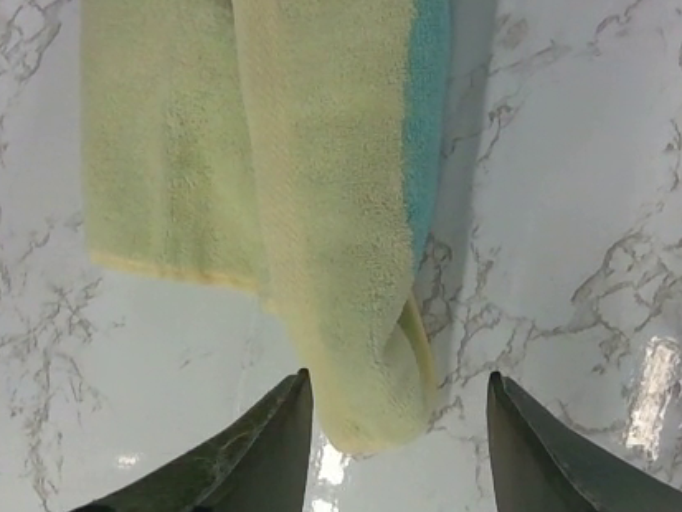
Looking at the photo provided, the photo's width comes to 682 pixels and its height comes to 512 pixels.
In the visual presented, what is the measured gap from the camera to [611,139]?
0.734 ft

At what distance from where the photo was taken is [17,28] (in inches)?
12.70

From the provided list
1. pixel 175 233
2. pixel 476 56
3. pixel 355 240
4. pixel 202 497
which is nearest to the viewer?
pixel 202 497

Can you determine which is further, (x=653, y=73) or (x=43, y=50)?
(x=43, y=50)

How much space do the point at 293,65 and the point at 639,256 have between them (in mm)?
136

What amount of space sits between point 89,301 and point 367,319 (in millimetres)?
150

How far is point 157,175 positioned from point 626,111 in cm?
17.9

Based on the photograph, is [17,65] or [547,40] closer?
[547,40]

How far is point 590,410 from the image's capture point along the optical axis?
0.727 feet

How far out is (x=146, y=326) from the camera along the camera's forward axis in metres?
0.291

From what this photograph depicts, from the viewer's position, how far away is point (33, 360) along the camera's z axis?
31.3cm

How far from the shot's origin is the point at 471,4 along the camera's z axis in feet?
0.803

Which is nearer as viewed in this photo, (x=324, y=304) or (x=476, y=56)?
(x=324, y=304)

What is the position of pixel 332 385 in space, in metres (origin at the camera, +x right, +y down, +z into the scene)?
(-0.003, 0.046, 0.230)

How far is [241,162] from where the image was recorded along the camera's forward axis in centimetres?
24.9

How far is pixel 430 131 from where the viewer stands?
22.4 cm

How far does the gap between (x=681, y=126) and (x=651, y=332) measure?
72mm

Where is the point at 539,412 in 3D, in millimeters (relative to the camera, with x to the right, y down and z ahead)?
(36, 28, 113)

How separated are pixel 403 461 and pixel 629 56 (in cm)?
17.1

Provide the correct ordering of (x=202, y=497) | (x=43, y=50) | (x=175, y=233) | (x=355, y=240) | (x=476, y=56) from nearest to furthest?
(x=202, y=497), (x=355, y=240), (x=476, y=56), (x=175, y=233), (x=43, y=50)

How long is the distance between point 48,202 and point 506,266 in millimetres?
212

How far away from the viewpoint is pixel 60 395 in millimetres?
307

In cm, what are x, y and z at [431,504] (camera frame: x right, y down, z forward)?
(3.5, 9.6, 24.1)
